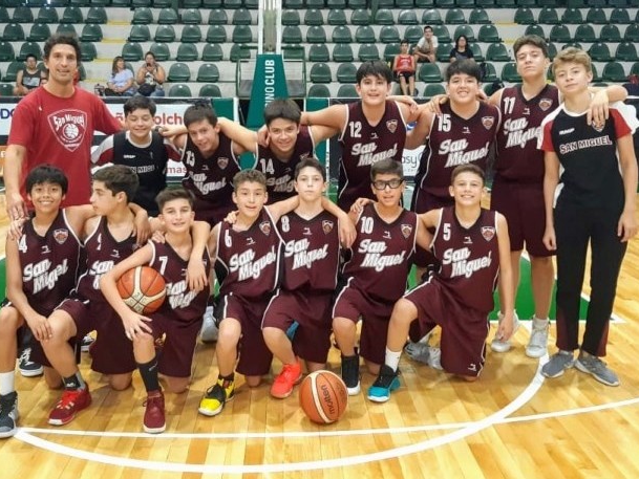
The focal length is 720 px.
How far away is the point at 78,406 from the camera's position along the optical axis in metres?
3.31

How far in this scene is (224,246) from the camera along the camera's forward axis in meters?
3.67

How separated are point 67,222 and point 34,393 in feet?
2.86

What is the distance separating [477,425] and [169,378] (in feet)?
4.87

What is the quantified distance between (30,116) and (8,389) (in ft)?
4.64

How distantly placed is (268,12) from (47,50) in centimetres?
505

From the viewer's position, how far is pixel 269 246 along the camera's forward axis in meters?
3.68

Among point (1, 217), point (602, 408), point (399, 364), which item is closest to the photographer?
point (602, 408)

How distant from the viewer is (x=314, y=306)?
366 centimetres

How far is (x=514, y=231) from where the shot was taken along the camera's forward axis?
401 centimetres

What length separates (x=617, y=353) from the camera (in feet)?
13.5

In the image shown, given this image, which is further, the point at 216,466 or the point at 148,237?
the point at 148,237

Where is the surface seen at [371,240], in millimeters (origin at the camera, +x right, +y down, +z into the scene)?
(270, 5, 3720)

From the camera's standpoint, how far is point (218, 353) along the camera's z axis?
3.41 meters

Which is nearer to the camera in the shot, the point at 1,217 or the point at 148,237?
the point at 148,237

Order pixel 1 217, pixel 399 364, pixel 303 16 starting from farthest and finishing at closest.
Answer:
pixel 303 16, pixel 1 217, pixel 399 364

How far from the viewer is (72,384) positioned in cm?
334

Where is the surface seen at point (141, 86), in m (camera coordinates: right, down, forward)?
(-2.78, -2.39, 11.14)

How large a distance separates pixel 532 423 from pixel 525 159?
1.45 m

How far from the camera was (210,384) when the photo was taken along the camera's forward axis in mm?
3693

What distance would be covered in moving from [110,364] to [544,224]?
2.39m

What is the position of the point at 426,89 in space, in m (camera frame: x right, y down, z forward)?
(1.78, -2.49, 12.02)

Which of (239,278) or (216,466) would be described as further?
(239,278)
